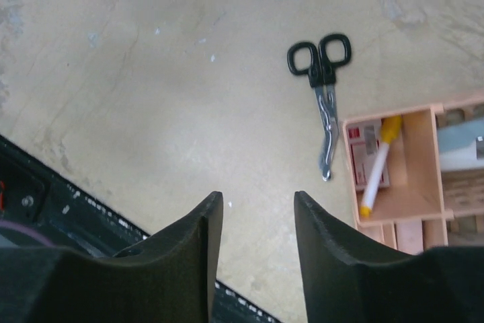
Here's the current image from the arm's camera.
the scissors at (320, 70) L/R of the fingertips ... right
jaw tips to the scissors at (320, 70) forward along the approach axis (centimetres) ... 17.9
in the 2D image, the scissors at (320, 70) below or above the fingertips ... above
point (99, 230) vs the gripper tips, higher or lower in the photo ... lower
